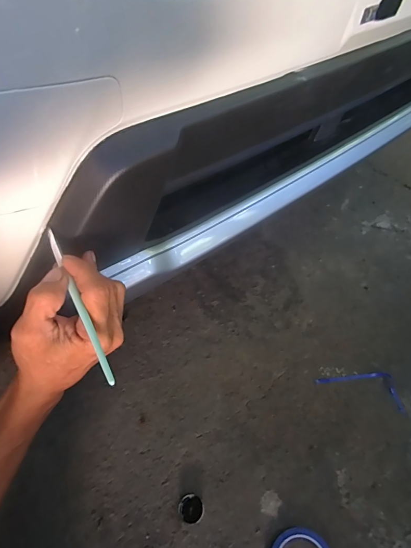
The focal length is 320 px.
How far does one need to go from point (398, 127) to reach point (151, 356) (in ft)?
2.22

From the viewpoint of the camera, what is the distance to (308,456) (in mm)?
569

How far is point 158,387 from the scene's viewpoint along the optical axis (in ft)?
2.12

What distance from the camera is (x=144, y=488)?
530 millimetres

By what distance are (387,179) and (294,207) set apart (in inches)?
14.67

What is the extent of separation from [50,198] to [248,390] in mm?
528

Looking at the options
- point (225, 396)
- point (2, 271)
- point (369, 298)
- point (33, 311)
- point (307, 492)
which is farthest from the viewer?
point (369, 298)

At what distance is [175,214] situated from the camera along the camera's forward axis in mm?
438

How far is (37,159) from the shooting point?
244 millimetres

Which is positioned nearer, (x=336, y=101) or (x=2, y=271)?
(x=2, y=271)

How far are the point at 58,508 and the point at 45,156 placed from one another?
55.6 cm

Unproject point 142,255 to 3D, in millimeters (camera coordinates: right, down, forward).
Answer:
(-74, -20, 383)

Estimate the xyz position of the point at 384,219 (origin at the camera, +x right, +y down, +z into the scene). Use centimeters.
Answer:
(53.8, -15.9, 98.7)

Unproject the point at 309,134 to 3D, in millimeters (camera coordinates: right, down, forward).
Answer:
(173, -231, 558)

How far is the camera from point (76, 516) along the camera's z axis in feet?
1.65

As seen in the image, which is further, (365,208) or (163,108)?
(365,208)

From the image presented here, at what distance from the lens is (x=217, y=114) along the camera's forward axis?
30.8 centimetres

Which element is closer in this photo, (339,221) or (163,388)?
(163,388)

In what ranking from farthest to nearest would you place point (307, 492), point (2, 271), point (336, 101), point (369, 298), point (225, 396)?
point (369, 298) > point (225, 396) > point (307, 492) > point (336, 101) > point (2, 271)

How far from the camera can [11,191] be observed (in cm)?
25.4

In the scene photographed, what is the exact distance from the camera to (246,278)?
831 millimetres

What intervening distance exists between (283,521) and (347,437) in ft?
0.63

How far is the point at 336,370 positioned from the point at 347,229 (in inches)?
18.14
